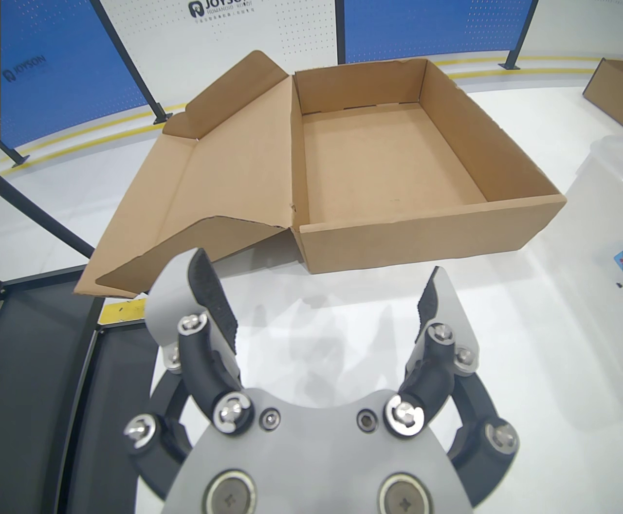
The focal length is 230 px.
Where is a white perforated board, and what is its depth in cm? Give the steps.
Location: (180, 45)
Opposite edges: (128, 52), (336, 52)
Span in pixels = 336 − 128 = 208 px
Real span ≈ 128.9 cm
Distance from the camera = focal length × real span ÷ span in pixels = 230 × 128.9 ÷ 208 = 142.5 cm
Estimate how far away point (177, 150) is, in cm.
38.5
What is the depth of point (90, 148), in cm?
144.5
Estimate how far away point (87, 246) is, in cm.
41.7
